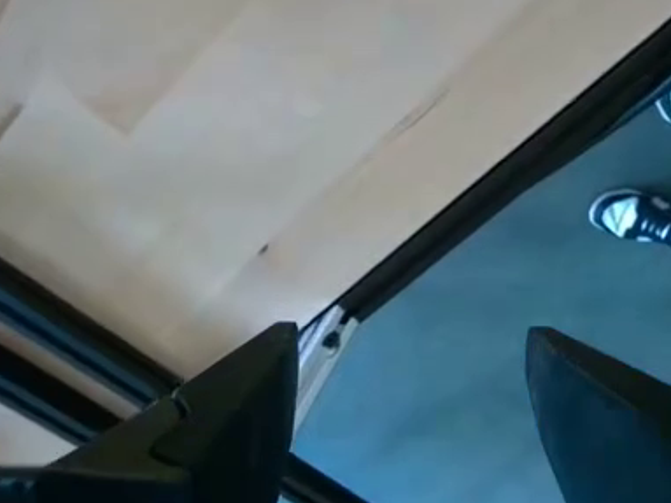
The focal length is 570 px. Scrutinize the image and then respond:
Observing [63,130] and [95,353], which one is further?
[95,353]

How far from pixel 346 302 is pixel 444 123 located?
0.117m

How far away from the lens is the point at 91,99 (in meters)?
0.276

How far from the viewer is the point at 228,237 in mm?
312

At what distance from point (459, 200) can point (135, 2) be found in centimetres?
18.1

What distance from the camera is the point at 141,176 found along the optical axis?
0.968ft

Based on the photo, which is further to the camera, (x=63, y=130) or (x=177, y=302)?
(x=177, y=302)

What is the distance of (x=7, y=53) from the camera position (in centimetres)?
26.6

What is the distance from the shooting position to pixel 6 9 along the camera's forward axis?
0.256 m

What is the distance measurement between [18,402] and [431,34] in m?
0.316

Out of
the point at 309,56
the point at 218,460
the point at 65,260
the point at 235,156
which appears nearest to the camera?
the point at 218,460

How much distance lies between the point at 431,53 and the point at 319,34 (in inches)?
2.07

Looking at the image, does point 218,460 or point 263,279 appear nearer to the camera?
point 218,460

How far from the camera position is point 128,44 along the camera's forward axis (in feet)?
0.863

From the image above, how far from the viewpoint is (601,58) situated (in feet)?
0.859

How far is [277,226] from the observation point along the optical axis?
1.012 ft

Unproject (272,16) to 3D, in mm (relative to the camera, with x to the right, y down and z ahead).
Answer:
(-28, -106, 256)

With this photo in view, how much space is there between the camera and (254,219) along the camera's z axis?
0.307 metres

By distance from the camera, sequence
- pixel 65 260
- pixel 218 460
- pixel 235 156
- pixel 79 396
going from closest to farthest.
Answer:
pixel 218 460 → pixel 235 156 → pixel 65 260 → pixel 79 396

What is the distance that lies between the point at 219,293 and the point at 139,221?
60mm

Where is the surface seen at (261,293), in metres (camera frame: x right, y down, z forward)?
(-0.042, 0.024, 0.330)

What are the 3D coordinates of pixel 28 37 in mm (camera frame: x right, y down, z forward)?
(-140, -97, 262)
